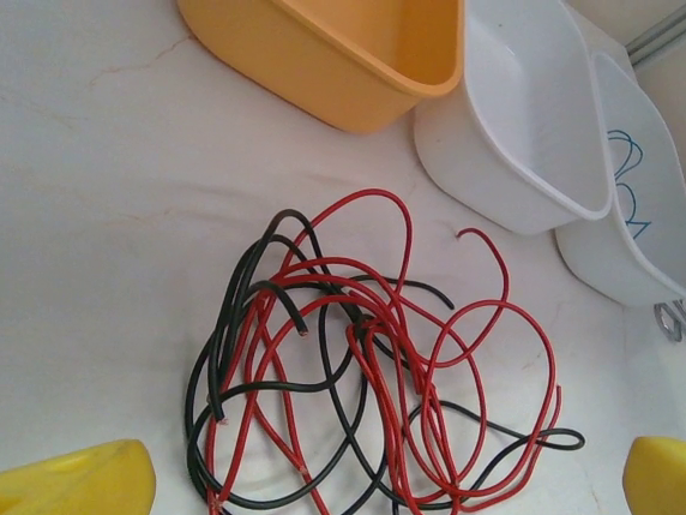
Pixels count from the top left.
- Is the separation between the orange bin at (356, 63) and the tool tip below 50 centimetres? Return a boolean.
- True
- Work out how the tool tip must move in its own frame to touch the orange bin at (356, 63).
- 1.4 centimetres left, then 7.1 centimetres up, then 18.6 centimetres forward
